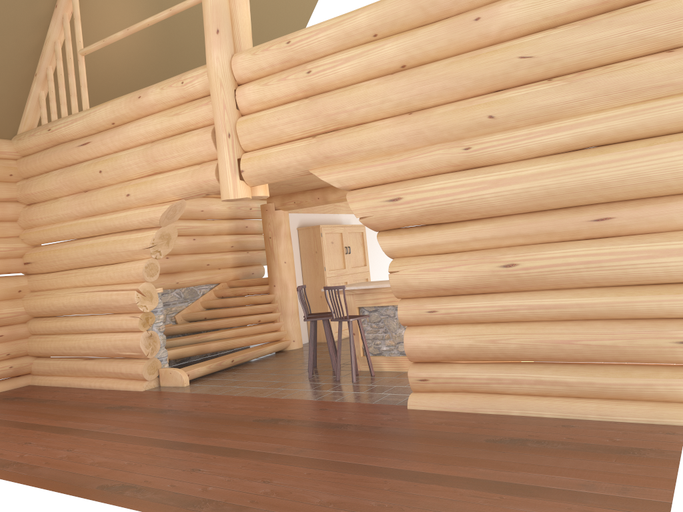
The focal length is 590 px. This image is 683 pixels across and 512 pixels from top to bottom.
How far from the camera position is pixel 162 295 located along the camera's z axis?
10925 millimetres

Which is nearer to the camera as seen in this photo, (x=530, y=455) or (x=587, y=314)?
(x=530, y=455)

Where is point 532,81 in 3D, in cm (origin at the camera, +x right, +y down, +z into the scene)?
(185, -169, 572)

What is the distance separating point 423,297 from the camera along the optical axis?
6442 millimetres

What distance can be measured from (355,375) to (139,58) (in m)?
7.61

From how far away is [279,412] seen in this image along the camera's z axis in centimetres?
679

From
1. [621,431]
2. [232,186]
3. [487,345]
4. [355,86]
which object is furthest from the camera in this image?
[232,186]

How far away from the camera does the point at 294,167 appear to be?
23.6ft

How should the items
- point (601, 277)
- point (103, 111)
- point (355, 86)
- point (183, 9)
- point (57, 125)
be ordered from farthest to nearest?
1. point (57, 125)
2. point (103, 111)
3. point (183, 9)
4. point (355, 86)
5. point (601, 277)

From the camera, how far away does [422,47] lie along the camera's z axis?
6.26m

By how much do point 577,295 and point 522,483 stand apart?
6.74 feet

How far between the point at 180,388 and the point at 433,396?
13.9 feet

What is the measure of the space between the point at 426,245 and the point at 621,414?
2449 millimetres

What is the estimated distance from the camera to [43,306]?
1011 centimetres

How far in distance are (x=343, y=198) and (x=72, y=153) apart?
15.2ft

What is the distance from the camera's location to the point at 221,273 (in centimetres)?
1208

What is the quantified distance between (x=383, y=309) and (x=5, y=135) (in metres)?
7.45

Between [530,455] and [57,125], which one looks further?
[57,125]

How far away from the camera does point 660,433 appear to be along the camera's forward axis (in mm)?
4829

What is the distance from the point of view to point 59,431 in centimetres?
692

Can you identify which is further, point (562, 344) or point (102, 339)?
point (102, 339)

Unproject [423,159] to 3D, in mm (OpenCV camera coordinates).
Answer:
(864, -1020, 6257)

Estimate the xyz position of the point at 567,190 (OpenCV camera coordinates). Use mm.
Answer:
(2075, -602, 5421)
